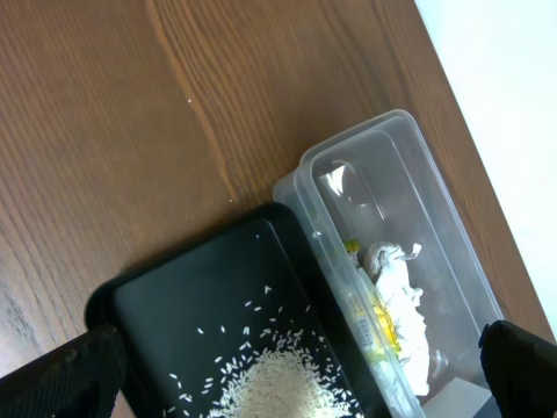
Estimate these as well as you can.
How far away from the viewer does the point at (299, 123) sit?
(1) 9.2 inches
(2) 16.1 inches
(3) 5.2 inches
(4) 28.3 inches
2
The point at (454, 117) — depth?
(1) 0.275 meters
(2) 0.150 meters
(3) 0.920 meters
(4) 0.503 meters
4
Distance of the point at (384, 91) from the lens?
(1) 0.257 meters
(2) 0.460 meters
2
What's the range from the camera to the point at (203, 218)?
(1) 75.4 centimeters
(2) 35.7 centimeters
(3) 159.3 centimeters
2
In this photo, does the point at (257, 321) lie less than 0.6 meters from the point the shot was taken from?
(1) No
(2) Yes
2
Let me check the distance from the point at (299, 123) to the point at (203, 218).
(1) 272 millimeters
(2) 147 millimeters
2
